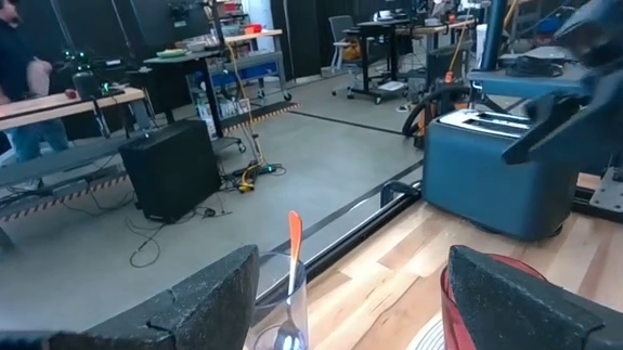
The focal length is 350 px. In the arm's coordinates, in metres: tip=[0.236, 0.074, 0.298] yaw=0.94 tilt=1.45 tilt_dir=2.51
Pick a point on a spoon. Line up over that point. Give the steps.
Spoon: at (289, 335)
Spot straight below the gripper: below the picture
Offset right in the picture ≈ -0.057 m
Offset up in the picture ≈ 0.169 m
Picture right, in the arm's axes = (cos(yaw), sin(yaw)) = (cos(0.94), sin(0.94)) = (0.590, 0.808)
Picture up, in the arm's axes = (-sin(yaw), cos(yaw)) = (-0.808, 0.590)
Move = offset right × picture right + offset up × picture up = -0.057 × (0.590, 0.808) + 0.169 × (-0.808, 0.590) = (-0.170, 0.054) m
New position = tip + move = (0.236, 0.074) + (-0.170, 0.054) = (0.066, 0.128) m
Length of the move = √((-0.170)² + 0.054²) = 0.178 m
Lined up already (within 0.02 m)? 0.178 ≥ 0.02, so no
